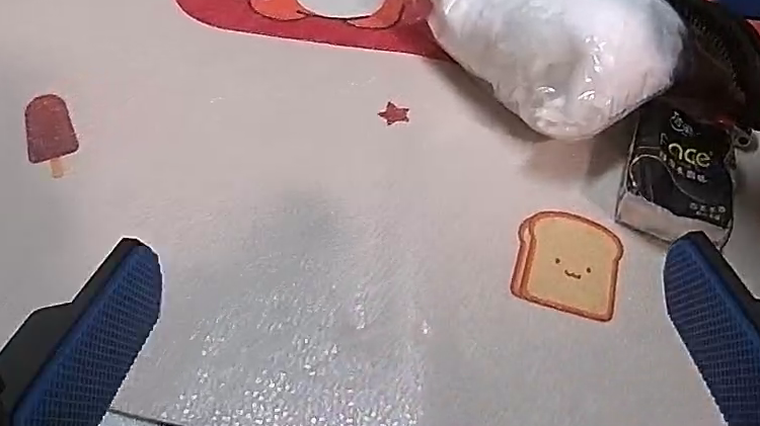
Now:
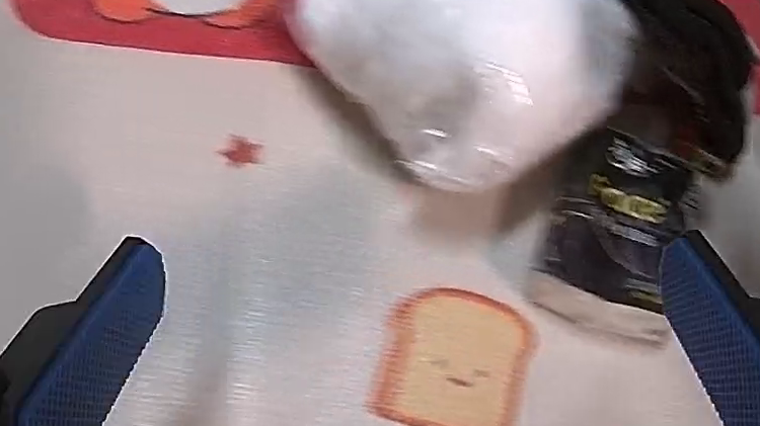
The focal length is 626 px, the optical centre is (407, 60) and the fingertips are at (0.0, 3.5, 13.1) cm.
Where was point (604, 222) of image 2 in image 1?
[670, 164]
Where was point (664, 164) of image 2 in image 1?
[710, 131]
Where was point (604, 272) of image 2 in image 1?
[674, 198]
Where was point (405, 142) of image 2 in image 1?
[525, 100]
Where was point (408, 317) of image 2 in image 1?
[530, 230]
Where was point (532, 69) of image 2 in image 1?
[617, 45]
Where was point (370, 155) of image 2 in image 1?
[493, 118]
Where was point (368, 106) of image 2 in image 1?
[490, 81]
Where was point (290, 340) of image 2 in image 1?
[445, 243]
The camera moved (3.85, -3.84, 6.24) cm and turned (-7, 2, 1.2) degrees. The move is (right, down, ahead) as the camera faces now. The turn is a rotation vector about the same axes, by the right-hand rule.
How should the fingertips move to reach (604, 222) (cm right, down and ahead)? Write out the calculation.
In image 1: (670, 164)
Lens distortion: noticeable, but triangulation still works here
With the camera's turn undone = (670, 164) rotated by (7, -2, -1.2) degrees = (643, 81)
Shift in y = 81 − 222 = -141 px
Pixels from centre = 81 − 60 = 21 px
Depth = (focal length × move down − pixels from centre × move ahead) / shift = (626 × (-3.84) − 21 × 6.24) / (-141) = (-2403.84 − 131.04) / (-141) = -2534.88 / (-141) = 18.0 cm
Right of the camera ≈ 6.0 cm
Down from the camera ≈ 4.9 cm
From the fingertips = (right, down, depth) − fingertips = (6.0, 4.9, 18.0) − (0.0, 3.5, 13.1) = (6.0, 1.4, 4.9) cm
If I closed now, would that point be between the fingertips? no
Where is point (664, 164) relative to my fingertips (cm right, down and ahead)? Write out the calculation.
In image 1: (710, 131)
Lens distortion: noticeable, but triangulation still works here
With the camera's turn undone = (710, 131) rotated by (7, -2, -1.2) degrees = (682, 48)
Shift in y = 48 − 164 = -116 px
Pixels from centre = 48 − 60 = -12 px
Depth = (focal length × move down − pixels from centre × move ahead) / shift = (626 × (-3.84) − (-12) × 6.24) / (-116) = (-2403.84 − (-74.88)) / (-116) = -2328.96 / (-116) = 20.1 cm
Right of the camera ≈ 8.9 cm
Down from the camera ≈ 3.6 cm
From the fingertips = (right, down, depth) − fingertips = (8.9, 3.6, 20.1) − (0.0, 3.5, 13.1) = (8.9, 0.1, 7.0) cm
If I closed now, would that point be between the fingertips? no
